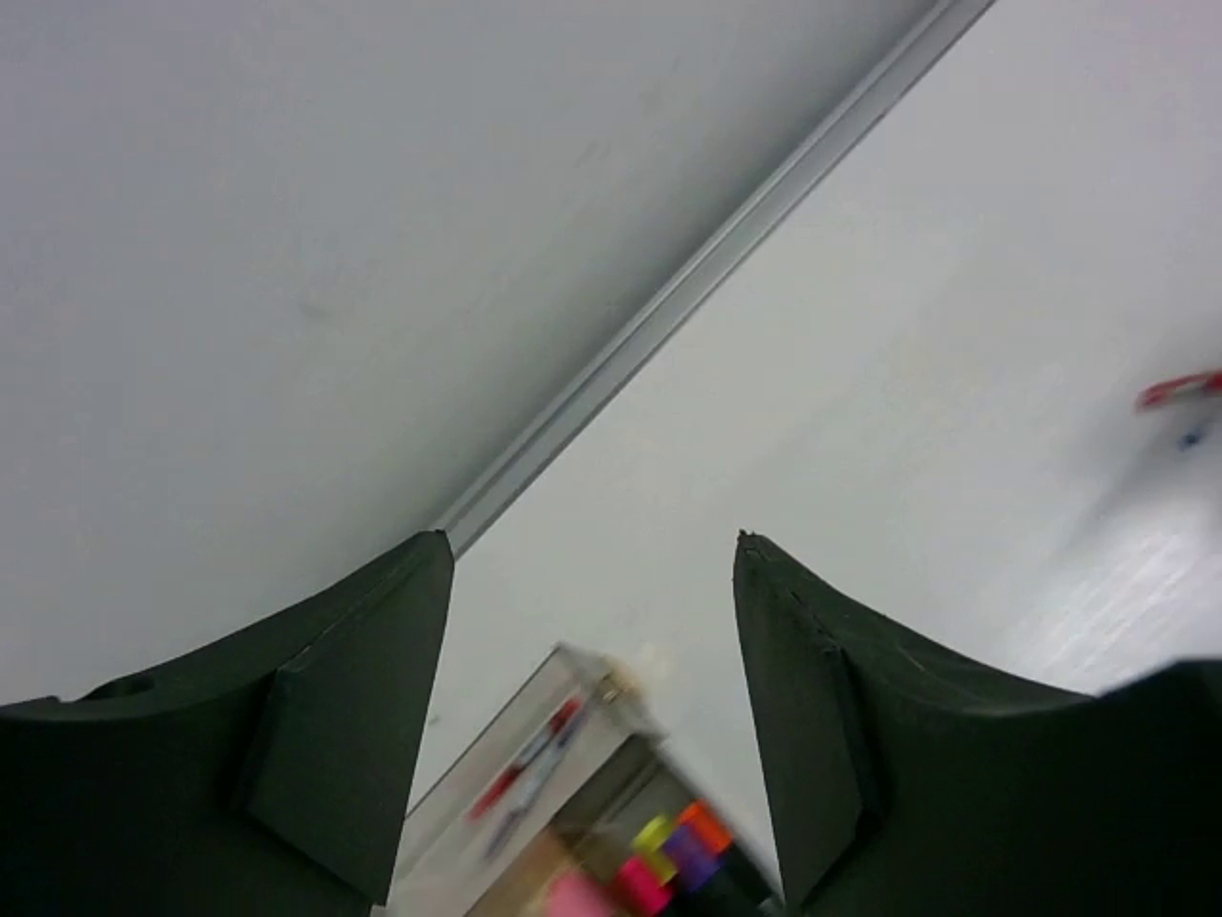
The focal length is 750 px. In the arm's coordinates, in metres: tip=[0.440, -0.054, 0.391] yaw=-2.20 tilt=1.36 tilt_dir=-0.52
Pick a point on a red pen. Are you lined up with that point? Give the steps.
Red pen: at (541, 740)
Where the gripper would land if lowered vertically: (882, 734)
Offset right in the image ≈ -0.233 m
Offset up in the image ≈ 0.009 m
Image right, in the arm's axes = (cos(yaw), sin(yaw)) = (cos(-2.20), sin(-2.20)) = (-0.589, -0.808)
Image up, in the arm's axes = (-sin(yaw), cos(yaw)) = (0.808, -0.589)
Move = offset right × image right + offset up × image up = -0.233 × (-0.589, -0.808) + 0.009 × (0.808, -0.589) = (0.145, 0.183) m
Goal = tip + move = (0.440, -0.054) + (0.145, 0.183) = (0.585, 0.129) m
Length of the move = √(0.145² + 0.183²) = 0.233 m
Lined up (within 0.02 m)? 0.233 ≥ 0.02, so no
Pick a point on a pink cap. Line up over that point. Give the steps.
Pink cap: at (638, 883)
Where the gripper would land if lowered vertically: (882, 734)
Offset right in the image ≈ -0.150 m
Offset up in the image ≈ -0.079 m
Image right, in the arm's axes = (cos(yaw), sin(yaw)) = (cos(-2.20), sin(-2.20)) = (-0.589, -0.808)
Image up, in the arm's axes = (-sin(yaw), cos(yaw)) = (0.808, -0.589)
Move = offset right × image right + offset up × image up = -0.150 × (-0.589, -0.808) + (-0.079) × (0.808, -0.589) = (0.025, 0.168) m
Goal = tip + move = (0.440, -0.054) + (0.025, 0.168) = (0.465, 0.114) m
Length of the move = √(0.025² + 0.168²) = 0.170 m
Lined up already (within 0.02 m)? 0.170 ≥ 0.02, so no
